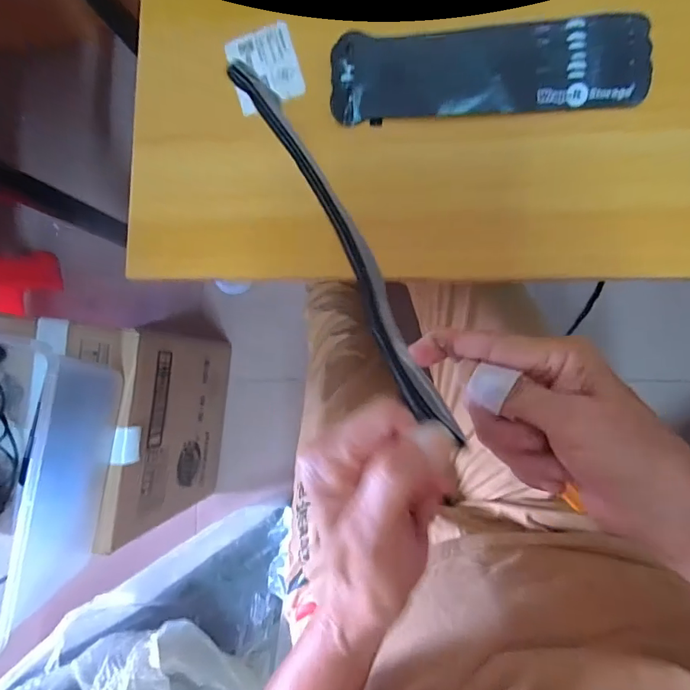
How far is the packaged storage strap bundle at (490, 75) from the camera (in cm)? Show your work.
Edges: (331, 82), (652, 59)
Real size ≈ 21.5 cm
Apparent size = √((652 - 331)² + (82 - 59)²) = 322 px
Focal length ≈ 470 px
Depth = focal length · real size / apparent size = 470 · 21.5 / 322 = 31.4 cm
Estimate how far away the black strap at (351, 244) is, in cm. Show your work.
Edges: (249, 66), (449, 432)
Real size ≈ 17.6 cm
Apparent size = √((449 - 249)² + (432 - 66)²) = 417 px
Depth = focal length · real size / apparent size = 470 · 17.6 / 417 = 19.8 cm
